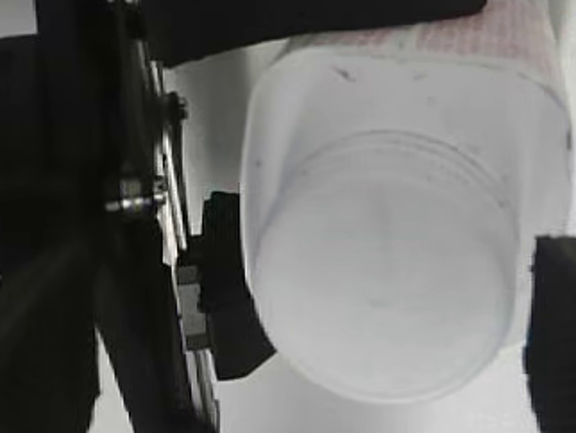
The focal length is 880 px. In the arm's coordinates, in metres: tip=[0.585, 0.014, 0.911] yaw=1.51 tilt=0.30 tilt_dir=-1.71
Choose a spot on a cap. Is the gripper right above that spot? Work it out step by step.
Cap: pixel (383, 280)
Where the gripper would land: (323, 286)
Offset right in the picture ≈ 0.009 m
Offset up in the picture ≈ 0.002 m
Picture right, in the arm's axes = (cos(yaw), sin(yaw)) = (cos(1.51), sin(1.51)) = (0.061, 0.998)
Picture up, in the arm's axes = (-sin(yaw), cos(yaw)) = (-0.998, 0.061)
Move = offset right × picture right + offset up × picture up = 0.009 × (0.061, 0.998) + 0.002 × (-0.998, 0.061) = (-0.001, 0.009) m
Target = tip + move = (0.585, 0.014) + (-0.001, 0.009) = (0.584, 0.023) m
Distance to move = √((-0.001)² + 0.009²) = 0.009 m
Lined up (within 0.02 m)? 0.009 < 0.02, so yes
